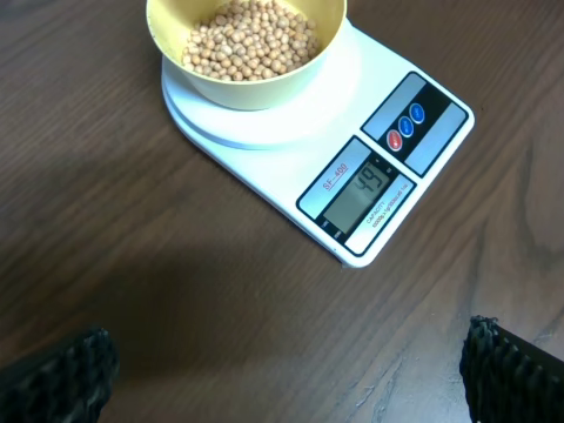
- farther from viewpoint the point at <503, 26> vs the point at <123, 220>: point at <503, 26>
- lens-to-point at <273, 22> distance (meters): 0.268
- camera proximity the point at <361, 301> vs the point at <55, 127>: point at <361, 301>
